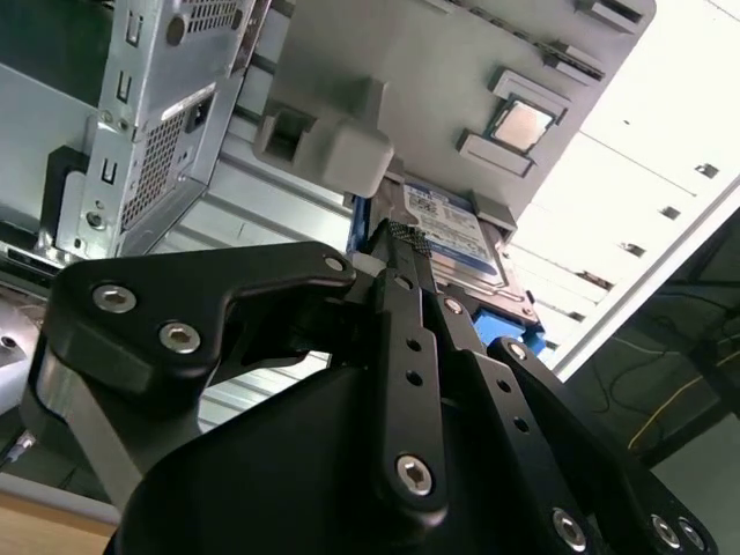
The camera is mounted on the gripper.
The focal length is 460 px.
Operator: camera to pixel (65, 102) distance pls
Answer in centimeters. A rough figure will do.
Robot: Approximately 19 centimeters.
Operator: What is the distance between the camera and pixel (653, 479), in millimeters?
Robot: Maybe 88 millimeters.
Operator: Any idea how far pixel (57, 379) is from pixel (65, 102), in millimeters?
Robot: approx 168 millimeters
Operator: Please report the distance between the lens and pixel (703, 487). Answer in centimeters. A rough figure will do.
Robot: Somewhere near 159 centimeters.
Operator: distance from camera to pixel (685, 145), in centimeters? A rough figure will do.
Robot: 35 centimeters or so.
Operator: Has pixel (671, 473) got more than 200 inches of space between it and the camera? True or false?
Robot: false
